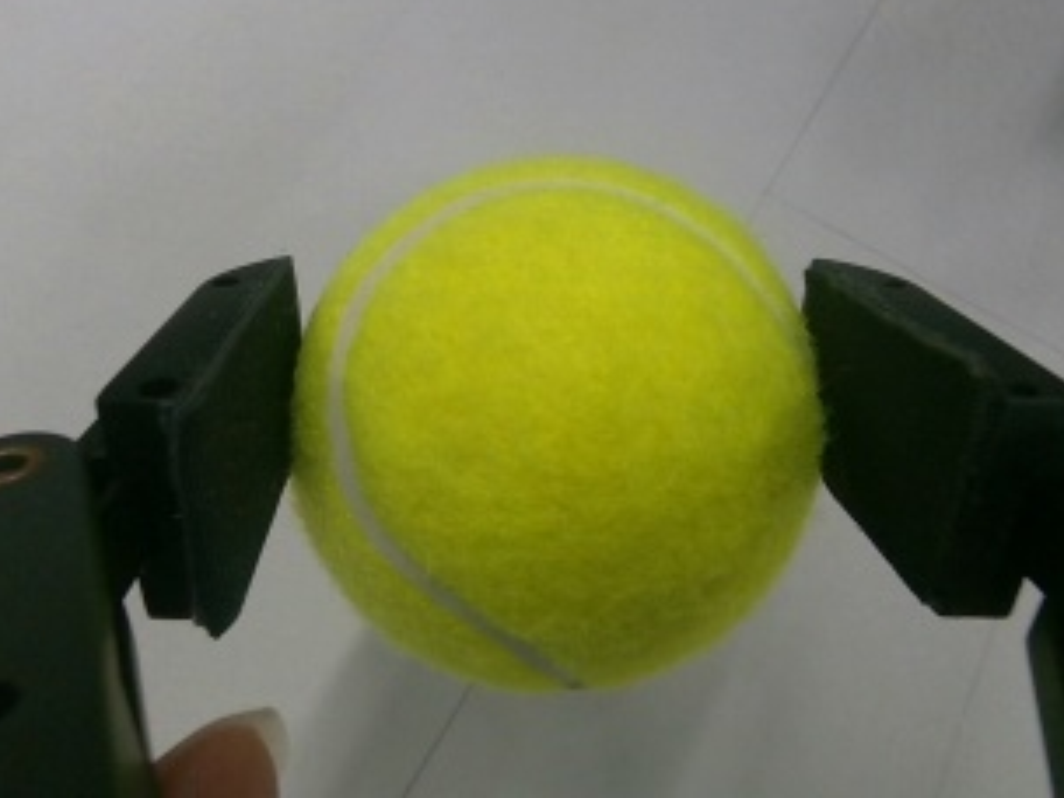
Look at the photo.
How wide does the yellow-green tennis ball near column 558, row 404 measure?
roughly 2.6 inches
